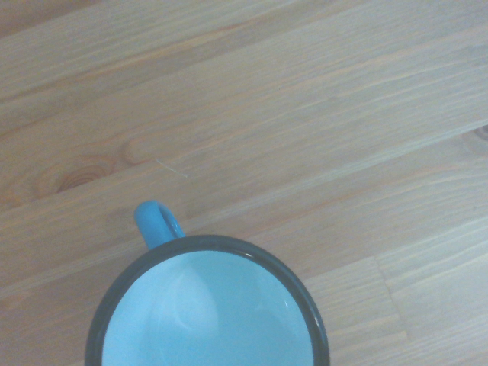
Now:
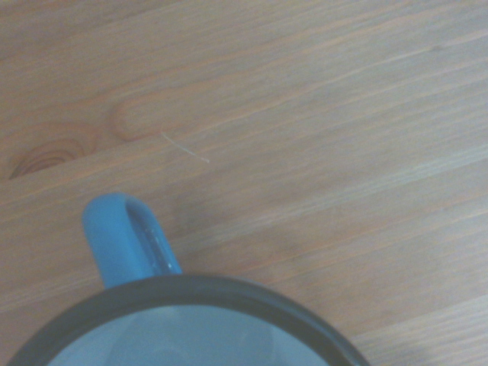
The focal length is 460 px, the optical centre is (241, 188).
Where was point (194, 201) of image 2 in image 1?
[178, 203]
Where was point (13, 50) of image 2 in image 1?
[58, 109]
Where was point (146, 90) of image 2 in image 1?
[145, 132]
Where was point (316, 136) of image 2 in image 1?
[256, 157]
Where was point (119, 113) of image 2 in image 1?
[127, 147]
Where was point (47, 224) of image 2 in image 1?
[82, 221]
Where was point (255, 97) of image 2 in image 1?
[216, 134]
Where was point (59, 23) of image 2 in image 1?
[87, 91]
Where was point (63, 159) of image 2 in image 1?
[92, 179]
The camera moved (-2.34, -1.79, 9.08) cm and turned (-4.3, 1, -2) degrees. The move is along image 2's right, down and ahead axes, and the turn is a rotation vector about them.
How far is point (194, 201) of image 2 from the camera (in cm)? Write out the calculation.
In image 1: (178, 203)
Lens distortion: small
Without the rotation = (178, 203) rotated by (4.3, -1, 2) degrees = (170, 166)
Shift in y = 166 - 201 = -35 px
Pixels from centre = 166 - 188 = -22 px
Depth = (focal length · move down - pixels from centre · move ahead) / shift = (460 · (-1.79) - (-22) · 9.08) / (-35) = (-823.4 - (-199.76)) / (-35) = -623.64 / (-35) = 17.8 cm
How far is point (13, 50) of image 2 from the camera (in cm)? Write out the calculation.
In image 1: (58, 109)
Lens distortion: small
Without the rotation = (58, 109) rotated by (4.3, -1, 2) degrees = (49, 66)
Shift in x = 49 - 13 = 36 px
Pixels from centre = 49 - 241 = -192 px
Depth = (focal length · move right - pixels from centre · move ahead) / shift = (460 · (-2.34) - (-192) · 9.08) / 36 = (-1076.4 - (-1743.36)) / 36 = 666.96 / 36 = 18.5 cm
